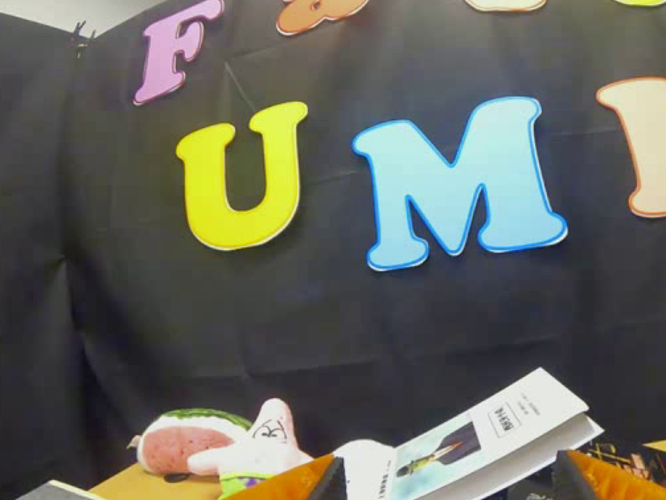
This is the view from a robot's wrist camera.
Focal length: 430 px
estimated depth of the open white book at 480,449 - 13.3 inches
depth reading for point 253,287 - 34.5 inches
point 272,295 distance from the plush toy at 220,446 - 13.7 inches
